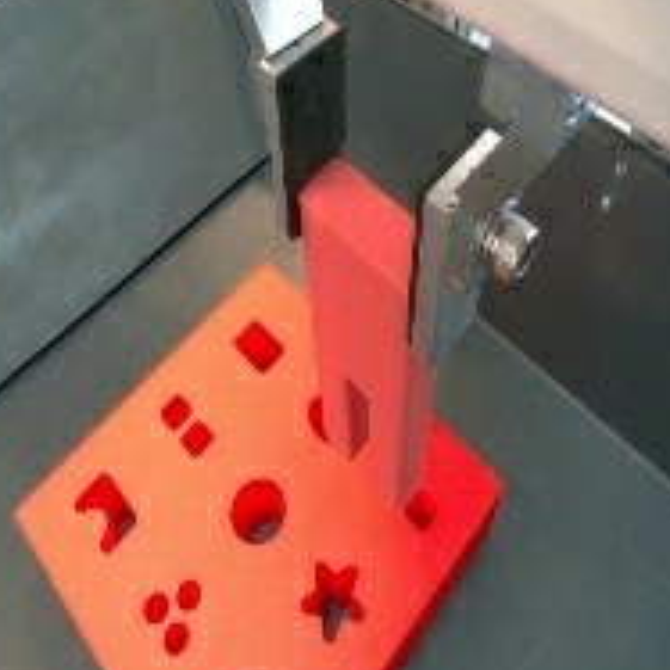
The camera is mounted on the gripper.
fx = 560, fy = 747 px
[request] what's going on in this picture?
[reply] a metal gripper is holding a red two-pronged piece above an orange-red board with differently shaped holes in it, on a grey surface.
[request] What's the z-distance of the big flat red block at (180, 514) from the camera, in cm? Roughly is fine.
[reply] 35 centimetres
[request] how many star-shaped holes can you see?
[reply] there's one star-shaped hole.
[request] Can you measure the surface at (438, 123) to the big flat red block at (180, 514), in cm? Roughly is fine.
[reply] 28 centimetres
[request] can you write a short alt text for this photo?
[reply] robot gripper holding a red forked peg over a red shape-sorting board.
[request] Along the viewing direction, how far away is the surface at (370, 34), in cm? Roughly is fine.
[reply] 44 centimetres
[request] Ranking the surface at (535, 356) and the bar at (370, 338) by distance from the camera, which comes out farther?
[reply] The surface at (535, 356)
